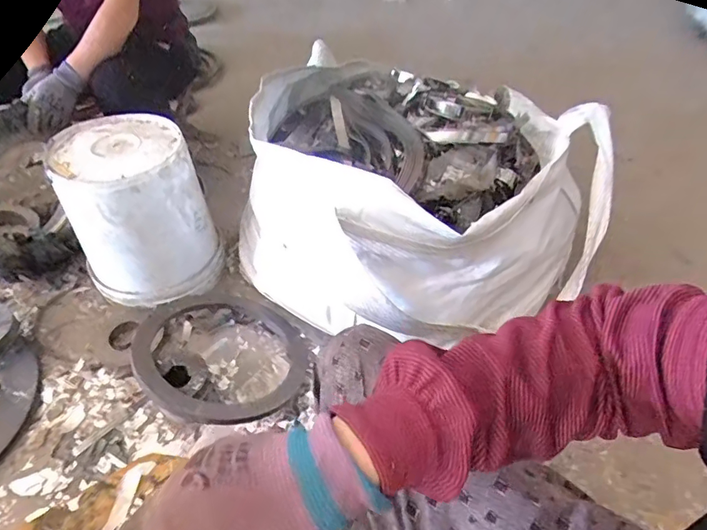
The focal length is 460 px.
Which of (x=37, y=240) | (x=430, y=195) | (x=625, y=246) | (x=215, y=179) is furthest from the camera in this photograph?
(x=215, y=179)

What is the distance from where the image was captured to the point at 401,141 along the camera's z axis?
904 mm

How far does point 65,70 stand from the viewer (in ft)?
3.402

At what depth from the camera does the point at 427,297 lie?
0.790 meters

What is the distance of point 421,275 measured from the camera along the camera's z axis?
78.3 cm

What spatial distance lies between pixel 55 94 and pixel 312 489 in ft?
3.808

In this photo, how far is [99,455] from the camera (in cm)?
87.2

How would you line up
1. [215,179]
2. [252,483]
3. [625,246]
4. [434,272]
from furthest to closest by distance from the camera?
[215,179], [625,246], [434,272], [252,483]

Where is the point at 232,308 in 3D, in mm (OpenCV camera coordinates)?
(-288, 103, 1096)

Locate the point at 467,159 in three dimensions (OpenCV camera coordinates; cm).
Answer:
(21.8, -20.1, 87.9)

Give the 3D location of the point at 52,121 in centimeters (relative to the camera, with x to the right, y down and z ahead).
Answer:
(-69.9, -33.4, 107.3)

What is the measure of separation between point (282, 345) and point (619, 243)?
3.099 feet

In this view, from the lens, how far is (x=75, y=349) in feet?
3.374

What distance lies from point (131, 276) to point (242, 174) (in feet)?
1.889

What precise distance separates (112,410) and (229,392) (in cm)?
23.4

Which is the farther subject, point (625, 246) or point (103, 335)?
point (625, 246)

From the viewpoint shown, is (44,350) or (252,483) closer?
(252,483)

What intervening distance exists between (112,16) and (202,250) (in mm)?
586

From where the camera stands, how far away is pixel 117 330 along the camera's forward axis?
1067 millimetres

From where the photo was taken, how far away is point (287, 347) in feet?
3.481

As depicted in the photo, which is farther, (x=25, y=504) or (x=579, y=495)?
(x=25, y=504)

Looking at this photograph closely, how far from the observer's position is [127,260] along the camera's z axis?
3.258 feet

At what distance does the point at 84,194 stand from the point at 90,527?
59.3 centimetres
